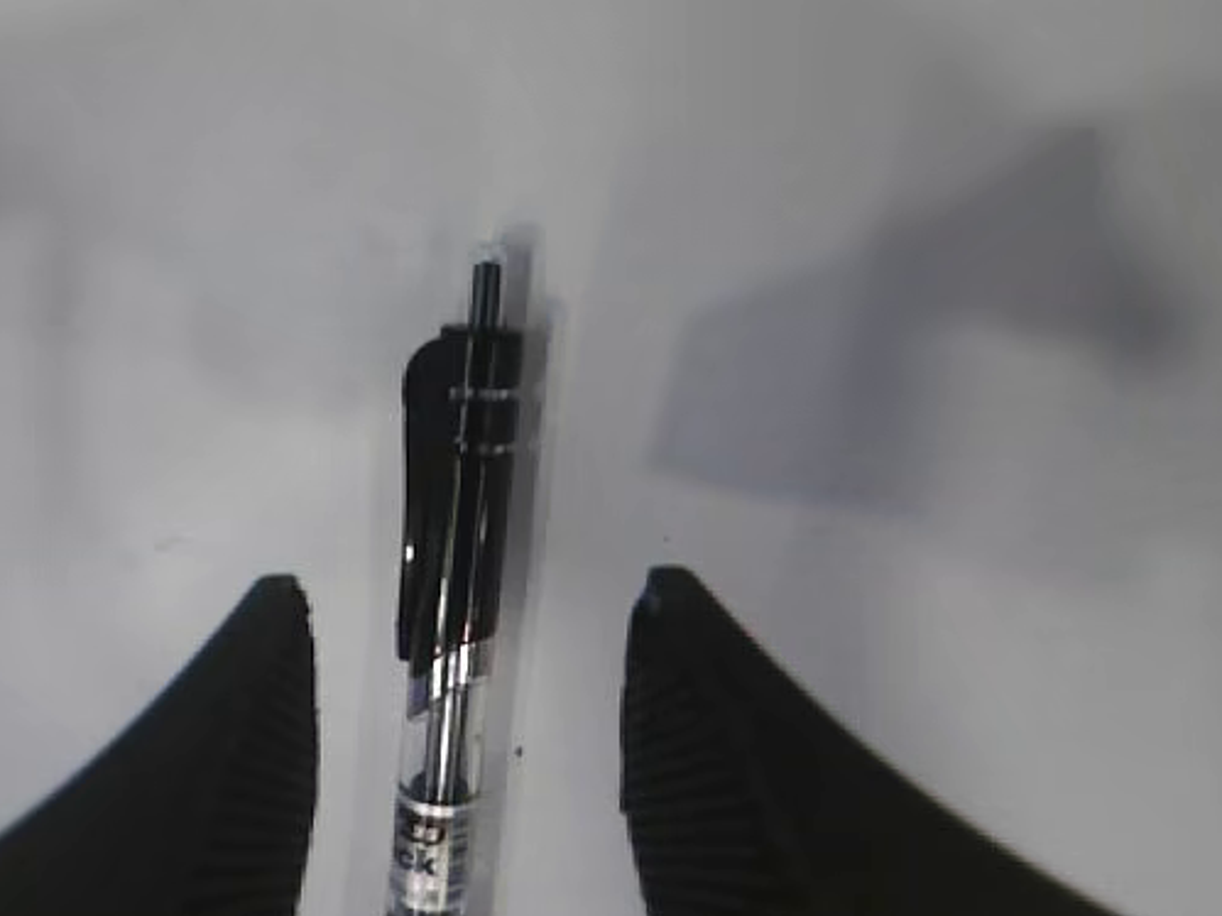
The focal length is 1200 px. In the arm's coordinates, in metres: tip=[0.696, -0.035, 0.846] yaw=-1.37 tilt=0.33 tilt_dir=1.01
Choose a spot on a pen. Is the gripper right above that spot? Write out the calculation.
Pen: pixel (459, 383)
Going straight down, the gripper lands at: (538, 466)
Error right in the picture ≈ -0.010 m
Error up in the picture ≈ 0.013 m
Picture right, in the arm's axes = (cos(yaw), sin(yaw)) = (cos(-1.37), sin(-1.37)) = (0.199, -0.980)
Picture up, in the arm's axes = (-sin(yaw), cos(yaw)) = (0.980, 0.199)
Move = error right × picture right + error up × picture up = -0.010 × (0.199, -0.980) + 0.013 × (0.980, 0.199) = (0.011, 0.012) m
Goal = tip + move = (0.696, -0.035) + (0.011, 0.012) = (0.707, -0.023) m
Length of the move = √(0.011² + 0.012²) = 0.016 m
Lined up (within 0.02 m)? 0.016 < 0.02, so yes
